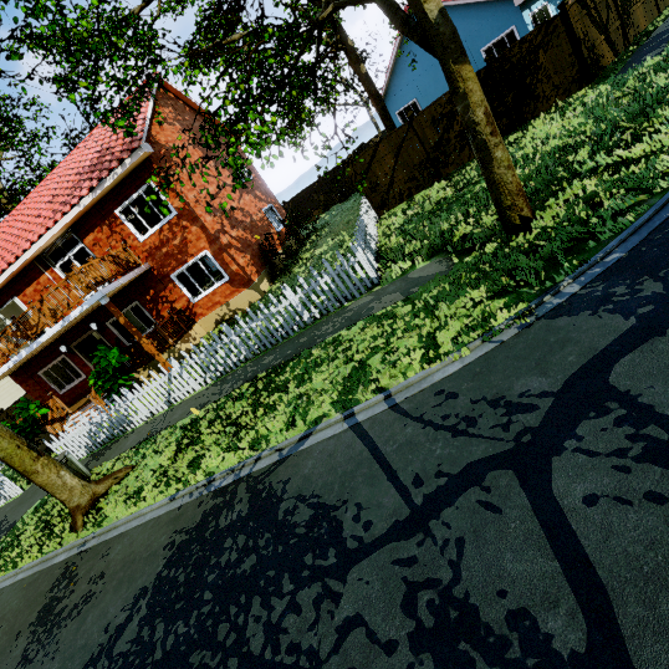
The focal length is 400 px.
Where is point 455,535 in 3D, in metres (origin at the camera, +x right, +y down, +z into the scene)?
(1.02, 1.68, 3.40)

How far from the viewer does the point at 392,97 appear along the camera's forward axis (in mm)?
25920

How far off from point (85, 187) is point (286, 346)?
34.5 feet

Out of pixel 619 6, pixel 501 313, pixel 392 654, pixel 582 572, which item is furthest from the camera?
pixel 619 6

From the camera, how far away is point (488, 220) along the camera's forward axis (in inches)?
329

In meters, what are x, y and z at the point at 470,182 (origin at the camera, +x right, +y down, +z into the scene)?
(3.99, -4.48, 11.51)

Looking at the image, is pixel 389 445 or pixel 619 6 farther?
pixel 619 6

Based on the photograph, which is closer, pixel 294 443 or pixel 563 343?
pixel 563 343

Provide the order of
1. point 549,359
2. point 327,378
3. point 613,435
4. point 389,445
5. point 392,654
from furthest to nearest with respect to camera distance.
point 327,378
point 389,445
point 549,359
point 613,435
point 392,654

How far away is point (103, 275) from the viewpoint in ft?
44.7

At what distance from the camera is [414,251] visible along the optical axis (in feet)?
32.6

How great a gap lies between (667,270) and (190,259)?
47.6 ft

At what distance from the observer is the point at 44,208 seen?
52.7ft

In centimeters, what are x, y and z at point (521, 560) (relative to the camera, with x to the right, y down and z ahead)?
(135, 163, 294)

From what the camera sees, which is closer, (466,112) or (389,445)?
(389,445)

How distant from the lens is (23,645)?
6167 mm

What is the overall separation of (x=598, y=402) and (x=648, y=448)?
0.61m

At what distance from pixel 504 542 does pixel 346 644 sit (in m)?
1.48

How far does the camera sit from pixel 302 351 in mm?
8831

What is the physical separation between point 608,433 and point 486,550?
54.4 inches

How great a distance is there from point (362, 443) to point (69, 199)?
602 inches

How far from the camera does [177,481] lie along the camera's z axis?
7.26m

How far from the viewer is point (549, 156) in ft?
31.0
